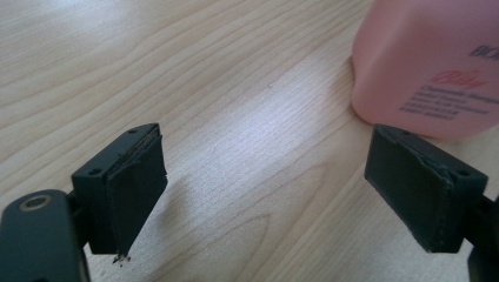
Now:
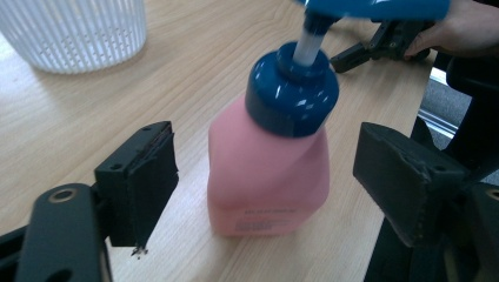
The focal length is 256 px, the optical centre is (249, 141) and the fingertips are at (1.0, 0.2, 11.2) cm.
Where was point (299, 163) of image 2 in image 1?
out of view
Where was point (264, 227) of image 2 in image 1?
[445, 112]
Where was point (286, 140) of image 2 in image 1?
out of view
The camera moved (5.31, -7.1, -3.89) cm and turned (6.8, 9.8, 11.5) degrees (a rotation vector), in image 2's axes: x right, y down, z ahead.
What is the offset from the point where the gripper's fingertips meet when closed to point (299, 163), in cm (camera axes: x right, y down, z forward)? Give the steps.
Same point in image 1: out of view, so can't triangulate
Depth by eye: about 12.0 cm
Right of the camera = (x - centre x) * depth / focal length = (299 - 249) * 12.0 / 256 = 2.3 cm
Down from the camera = (y - centre y) * depth / focal length = (163 - 141) * 12.0 / 256 = 1.0 cm
From the fingertips = (right, down, depth) - fingertips = (2.3, 1.0, 12.0) - (1.0, 0.2, 11.2) = (1.3, 0.8, 0.8) cm
Between the fingers? maybe
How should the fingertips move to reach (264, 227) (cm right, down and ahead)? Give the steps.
Same point in image 1: (445, 112)
Lens distortion: small
With the camera's turn undone = (445, 112) rotated by (-6.8, -9.8, -11.5) degrees = (376, 114)
Parallax in y = 114 - 227 = -113 px
Pixels from centre = 114 - 141 = -27 px
Depth = (focal length * move down - pixels from centre * move ahead) / parallax = (256 * (-7.1) - (-27) * (-3.89)) / (-113) = (-1817.6 - 105.03) / (-113) = -1922.63 / (-113) = 17.0 cm
Right of the camera = (x - centre x) * depth / focal length = (264 - 249) * 17.0 / 256 = 1.0 cm
Down from the camera = (y - centre y) * depth / focal length = (227 - 141) * 17.0 / 256 = 5.7 cm
From the fingertips = (right, down, depth) - fingertips = (1.0, 5.7, 17.0) - (1.0, 0.2, 11.2) = (0.0, 5.5, 5.8) cm
Between the fingers? no
